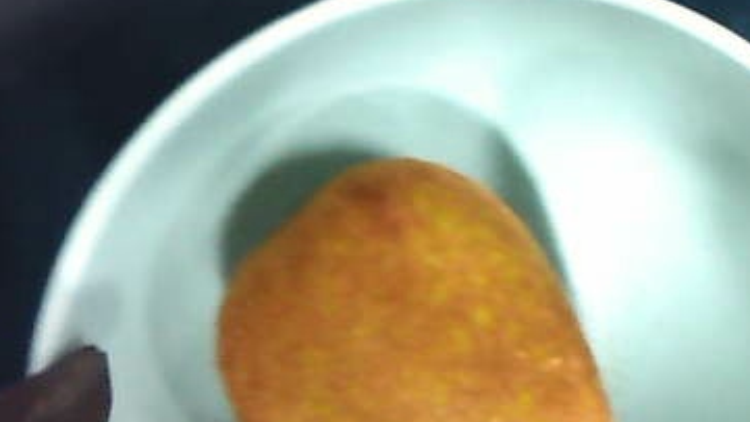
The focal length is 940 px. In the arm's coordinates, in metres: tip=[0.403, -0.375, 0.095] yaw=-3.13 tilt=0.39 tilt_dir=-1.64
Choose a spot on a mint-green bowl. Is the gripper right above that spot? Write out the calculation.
Mint-green bowl: at (699, 202)
Going straight down, the gripper lands at: (465, 342)
Offset right in the image ≈ 0.044 m
Offset up in the image ≈ 0.019 m
Image right, in the arm's axes = (cos(yaw), sin(yaw)) = (cos(-3.13), sin(-3.13)) = (-1.000, -0.012)
Image up, in the arm's axes = (-sin(yaw), cos(yaw)) = (0.012, -1.000)
Move = offset right * image right + offset up * image up = 0.044 * (-1.000, -0.012) + 0.019 * (0.012, -1.000) = (-0.044, -0.020) m
Target = tip + move = (0.403, -0.375) + (-0.044, -0.020) = (0.359, -0.395) m
Length of the move = sqrt((-0.044)^2 + (-0.020)^2) = 0.048 m
Lined up (within 0.02 m)? 0.048 >= 0.02, so no
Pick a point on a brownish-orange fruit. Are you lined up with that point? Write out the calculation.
Brownish-orange fruit: at (416, 387)
Going straight down, the gripper lands at: (465, 342)
Offset right in the image ≈ -0.008 m
Offset up in the image ≈ -0.006 m
Image right, in the arm's axes = (cos(yaw), sin(yaw)) = (cos(-3.13), sin(-3.13)) = (-1.000, -0.012)
Image up, in the arm's axes = (-sin(yaw), cos(yaw)) = (0.012, -1.000)
Move = offset right * image right + offset up * image up = -0.008 * (-1.000, -0.012) + (-0.006) * (0.012, -1.000) = (0.008, 0.006) m
Target = tip + move = (0.403, -0.375) + (0.008, 0.006) = (0.411, -0.369) m
Length of the move = sqrt(0.008^2 + 0.006^2) = 0.010 m
Lined up (within 0.02 m)? 0.010 < 0.02, so yes
